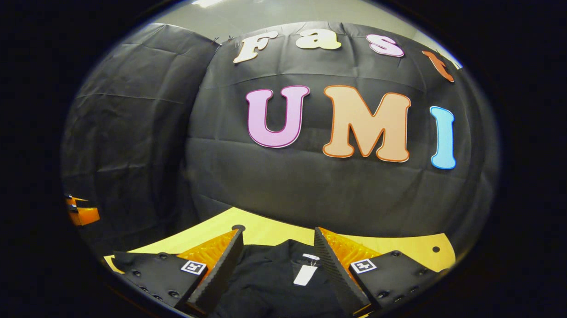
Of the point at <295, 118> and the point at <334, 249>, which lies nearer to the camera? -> It looks like the point at <334, 249> is nearer.
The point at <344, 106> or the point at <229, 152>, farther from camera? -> Probably the point at <229, 152>.
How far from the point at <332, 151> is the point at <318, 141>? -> approx 6.6cm
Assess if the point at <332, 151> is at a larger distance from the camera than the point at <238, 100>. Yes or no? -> no
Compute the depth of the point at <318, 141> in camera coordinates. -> It's roughly 55.5cm from the lens.
